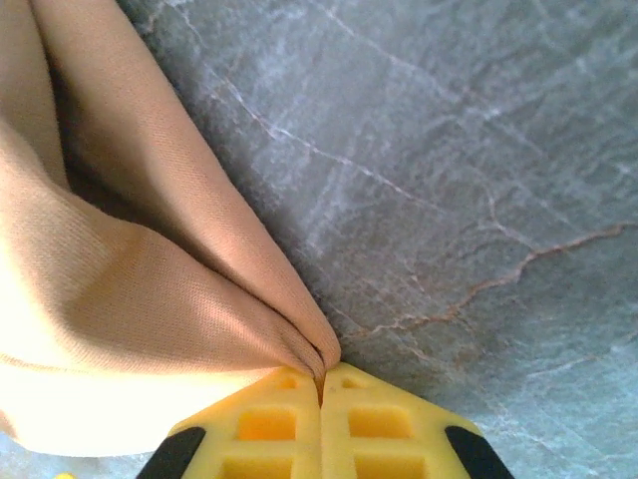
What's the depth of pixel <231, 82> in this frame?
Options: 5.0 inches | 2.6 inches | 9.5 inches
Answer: 2.6 inches
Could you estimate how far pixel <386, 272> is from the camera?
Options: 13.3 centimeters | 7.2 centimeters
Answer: 7.2 centimeters
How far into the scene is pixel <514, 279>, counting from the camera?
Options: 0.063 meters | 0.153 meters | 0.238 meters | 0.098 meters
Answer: 0.063 meters
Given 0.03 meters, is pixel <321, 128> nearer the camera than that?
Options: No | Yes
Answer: No
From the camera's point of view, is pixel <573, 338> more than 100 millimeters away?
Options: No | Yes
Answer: No
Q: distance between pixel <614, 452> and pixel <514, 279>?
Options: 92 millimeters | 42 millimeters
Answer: 42 millimeters
